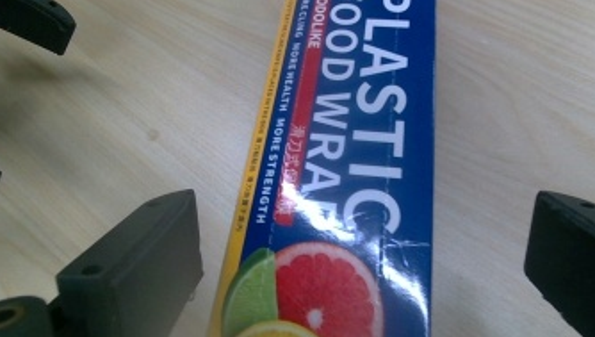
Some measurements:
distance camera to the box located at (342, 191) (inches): 3.8
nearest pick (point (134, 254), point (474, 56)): point (134, 254)
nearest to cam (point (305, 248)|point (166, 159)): point (305, 248)
